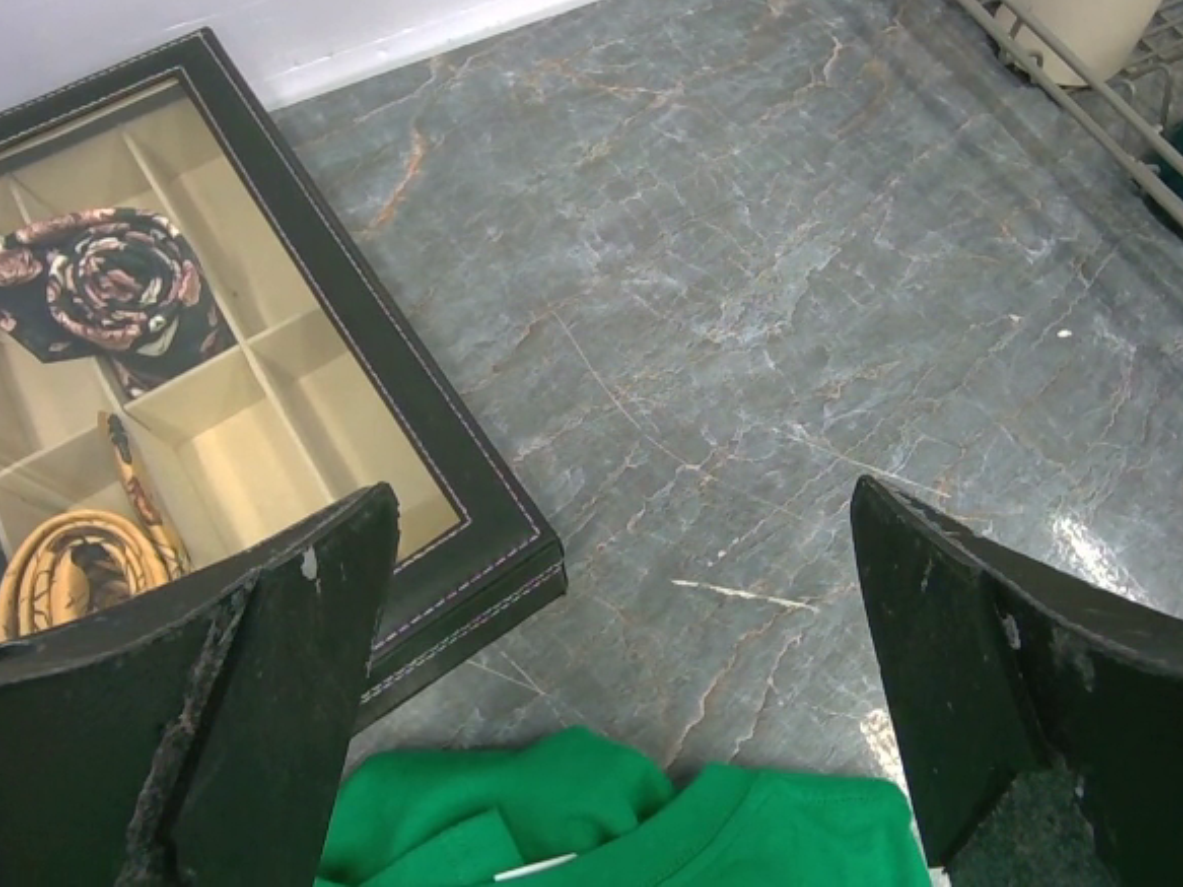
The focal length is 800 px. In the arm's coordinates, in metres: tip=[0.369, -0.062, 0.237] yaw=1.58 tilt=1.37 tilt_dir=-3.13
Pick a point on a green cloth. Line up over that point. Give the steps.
Green cloth: at (421, 816)
Where the gripper would land: (641, 686)
Offset right in the image ~ -0.079 m
Offset up in the image ~ -0.051 m
Image right, in the arm's axes = (cos(yaw), sin(yaw)) = (cos(1.58), sin(1.58)) = (-0.009, 1.000)
Image up, in the arm's axes = (-sin(yaw), cos(yaw)) = (-1.000, -0.009)
Move = offset right * image right + offset up * image up = -0.079 * (-0.009, 1.000) + (-0.051) * (-1.000, -0.009) = (0.052, -0.079) m
Target = tip + move = (0.369, -0.062) + (0.052, -0.079) = (0.421, -0.141) m
Distance to move = sqrt(0.052**2 + (-0.079)**2) = 0.095 m
Lined up already (within 0.02 m)? 0.095 >= 0.02, so no
